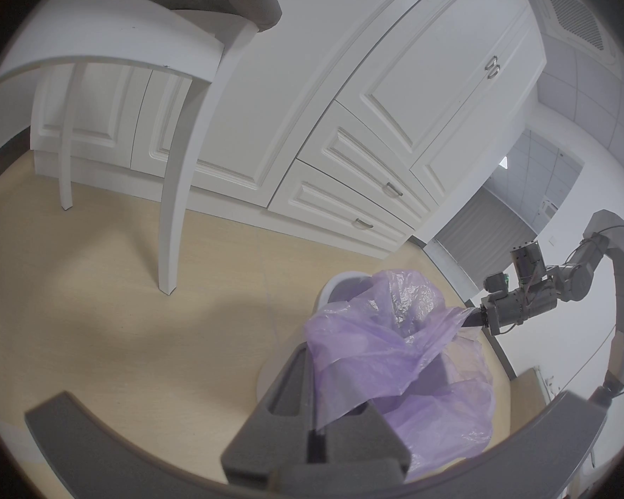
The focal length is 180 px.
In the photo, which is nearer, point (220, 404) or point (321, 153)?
point (220, 404)

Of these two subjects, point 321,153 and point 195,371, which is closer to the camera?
point 195,371

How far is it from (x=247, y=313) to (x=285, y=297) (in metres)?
0.118

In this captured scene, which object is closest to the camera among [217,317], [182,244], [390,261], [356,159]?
[217,317]

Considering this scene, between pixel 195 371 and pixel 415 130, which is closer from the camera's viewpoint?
pixel 195 371

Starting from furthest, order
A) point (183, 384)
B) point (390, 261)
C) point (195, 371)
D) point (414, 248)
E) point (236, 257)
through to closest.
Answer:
point (414, 248)
point (390, 261)
point (236, 257)
point (195, 371)
point (183, 384)

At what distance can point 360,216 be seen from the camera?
71.4 cm

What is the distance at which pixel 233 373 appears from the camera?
26.3 centimetres

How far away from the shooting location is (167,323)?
0.257 meters

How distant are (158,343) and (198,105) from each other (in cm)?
33.7

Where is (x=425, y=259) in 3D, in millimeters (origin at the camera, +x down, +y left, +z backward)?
(120, -1343, -1947)

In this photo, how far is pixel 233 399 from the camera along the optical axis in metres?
0.230

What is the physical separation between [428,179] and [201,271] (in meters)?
0.880

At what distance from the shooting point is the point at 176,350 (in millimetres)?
235

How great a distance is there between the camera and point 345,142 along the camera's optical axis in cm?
47.1

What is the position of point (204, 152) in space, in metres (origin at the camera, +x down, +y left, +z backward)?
(-0.236, 0.264, -0.377)

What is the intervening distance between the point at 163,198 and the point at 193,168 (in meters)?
0.055

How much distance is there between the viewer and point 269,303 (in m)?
0.420

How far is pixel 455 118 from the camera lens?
1.562 ft

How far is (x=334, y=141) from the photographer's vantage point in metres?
0.461

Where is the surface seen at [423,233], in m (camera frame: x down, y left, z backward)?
(-0.213, -1.415, -2.100)

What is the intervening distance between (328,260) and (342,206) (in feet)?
0.707

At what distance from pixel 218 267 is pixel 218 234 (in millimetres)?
122
